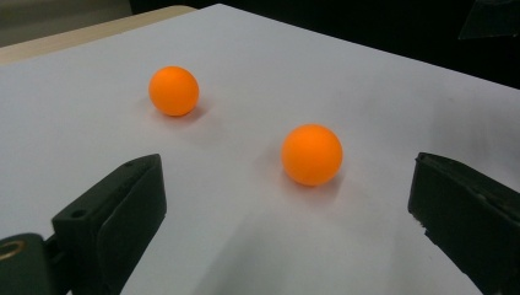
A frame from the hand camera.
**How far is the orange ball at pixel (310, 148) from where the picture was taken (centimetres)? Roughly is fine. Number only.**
16

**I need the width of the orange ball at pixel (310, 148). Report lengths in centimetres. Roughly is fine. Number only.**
4

